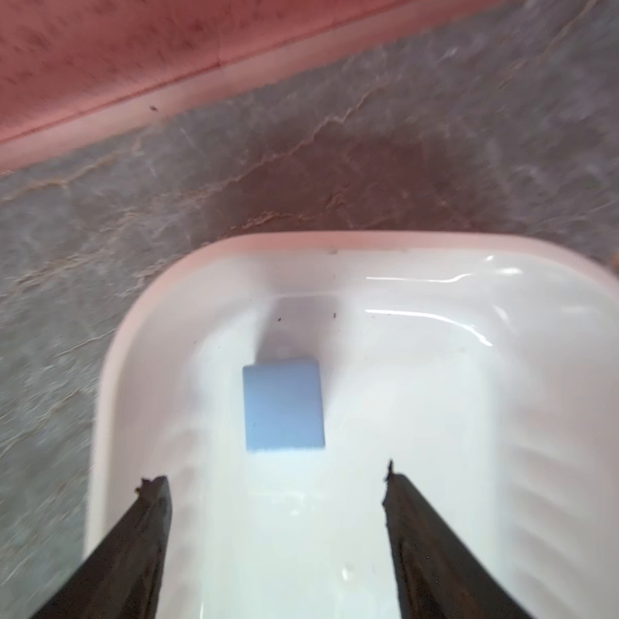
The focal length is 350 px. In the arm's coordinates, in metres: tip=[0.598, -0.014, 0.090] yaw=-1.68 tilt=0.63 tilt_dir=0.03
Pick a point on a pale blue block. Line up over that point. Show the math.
Pale blue block: pixel (282, 385)
Going straight down, the gripper lands at: (290, 445)
Error right in the picture ≈ -0.001 m
Error up in the picture ≈ 0.027 m
Picture right, in the arm's axes = (cos(yaw), sin(yaw)) = (cos(-1.68), sin(-1.68)) = (-0.109, -0.994)
Picture up, in the arm's axes = (-sin(yaw), cos(yaw)) = (0.994, -0.109)
Move = error right × picture right + error up × picture up = -0.001 × (-0.109, -0.994) + 0.027 × (0.994, -0.109) = (0.027, -0.002) m
Goal = tip + move = (0.598, -0.014) + (0.027, -0.002) = (0.625, -0.016) m
Distance to move = √(0.027² + (-0.002)²) = 0.027 m
Lined up already (within 0.02 m)? 0.027 ≥ 0.02, so no
